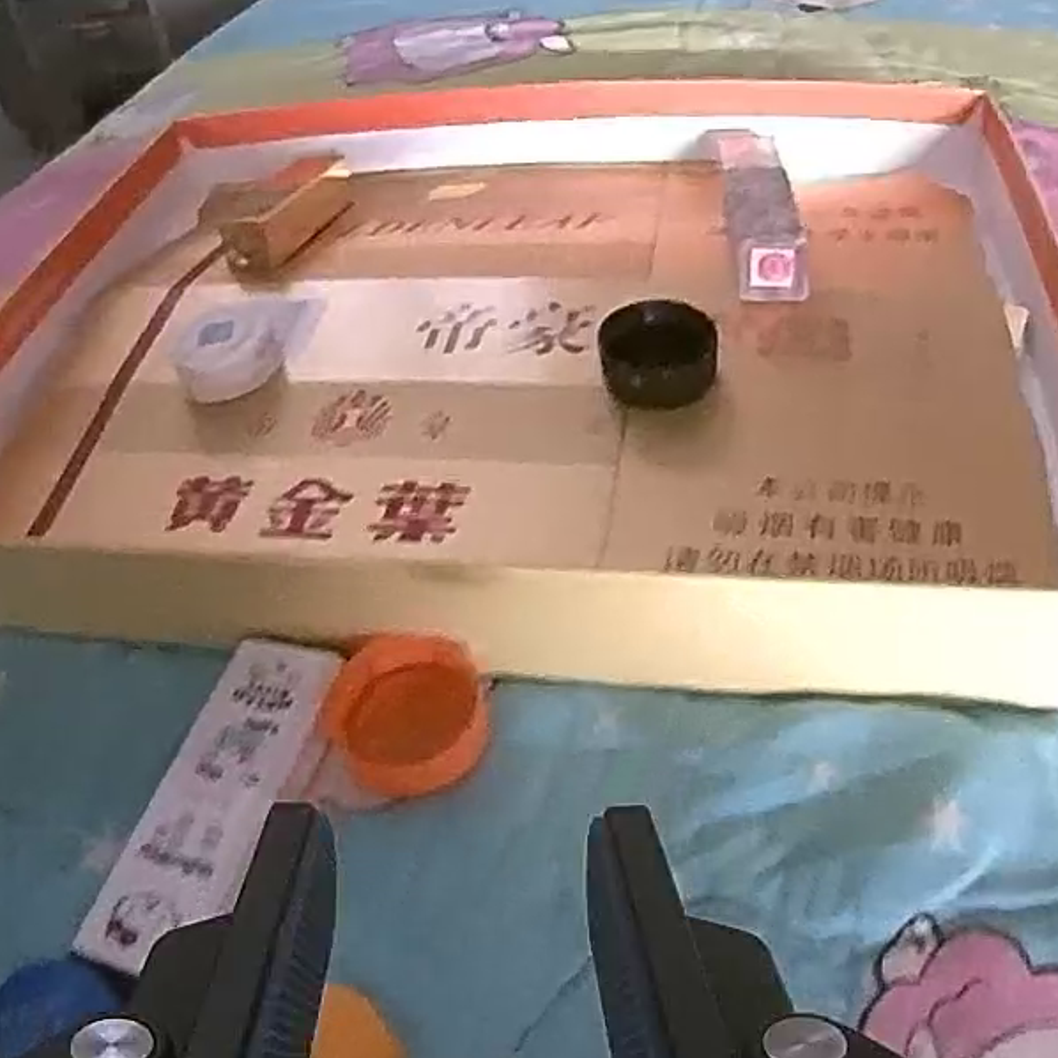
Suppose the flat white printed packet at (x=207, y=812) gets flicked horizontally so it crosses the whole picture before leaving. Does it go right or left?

right

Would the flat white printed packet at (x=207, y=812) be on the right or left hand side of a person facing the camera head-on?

right

